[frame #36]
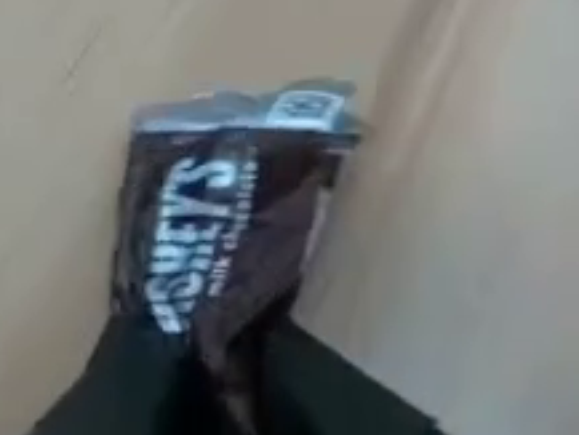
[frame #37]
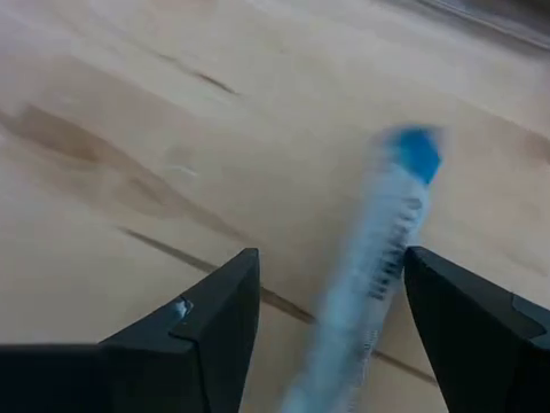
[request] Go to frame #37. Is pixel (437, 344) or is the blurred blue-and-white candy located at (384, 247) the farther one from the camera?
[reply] the blurred blue-and-white candy located at (384, 247)
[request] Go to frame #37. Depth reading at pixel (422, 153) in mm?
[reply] 113 millimetres
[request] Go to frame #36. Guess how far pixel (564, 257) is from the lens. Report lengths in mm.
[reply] 118 millimetres
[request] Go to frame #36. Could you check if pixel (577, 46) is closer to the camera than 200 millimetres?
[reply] yes
